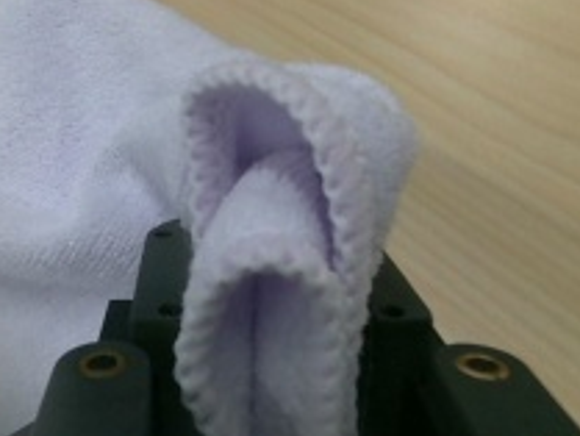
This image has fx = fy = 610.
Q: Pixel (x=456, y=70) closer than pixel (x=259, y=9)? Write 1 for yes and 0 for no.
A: 1
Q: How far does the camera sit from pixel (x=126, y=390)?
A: around 6.5 centimetres
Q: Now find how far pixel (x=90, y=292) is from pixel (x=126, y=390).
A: around 6.4 centimetres
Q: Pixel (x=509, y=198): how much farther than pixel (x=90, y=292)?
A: around 9.5 centimetres
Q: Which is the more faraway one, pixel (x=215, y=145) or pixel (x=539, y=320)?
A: pixel (x=539, y=320)
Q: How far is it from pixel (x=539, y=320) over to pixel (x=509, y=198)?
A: around 4.6 centimetres
